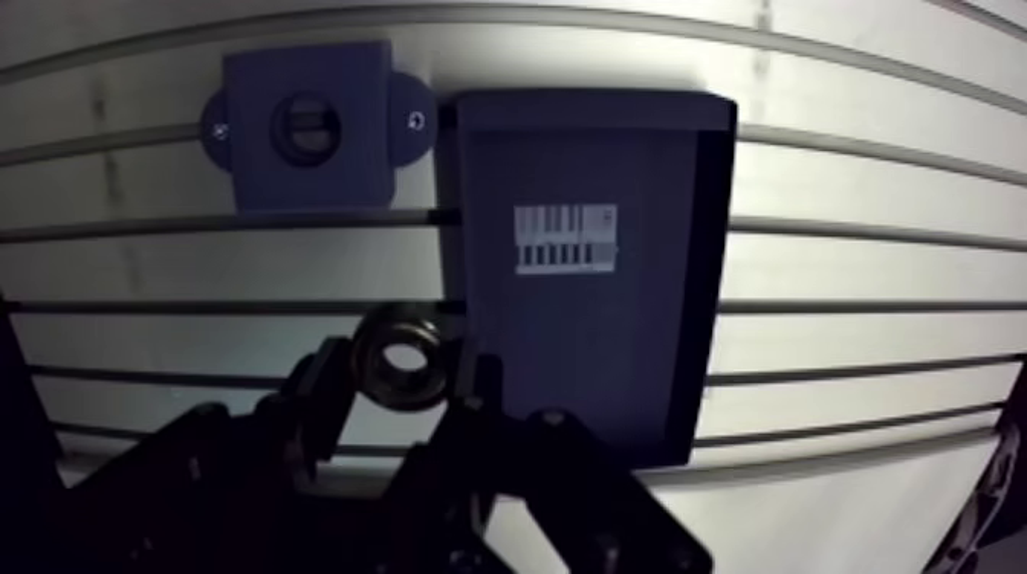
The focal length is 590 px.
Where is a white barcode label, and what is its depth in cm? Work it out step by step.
Pixel: (564, 234)
Edges: (515, 239), (616, 239)
Apparent size = 616 − 515 = 101 px
Real size ≈ 5.1 cm
Distance from the camera = focal length × real size ÷ apparent size = 590 × 5.1 ÷ 101 = 29.8 cm
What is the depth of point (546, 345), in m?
0.315
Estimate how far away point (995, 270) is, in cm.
31.9
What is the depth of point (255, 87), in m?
0.229
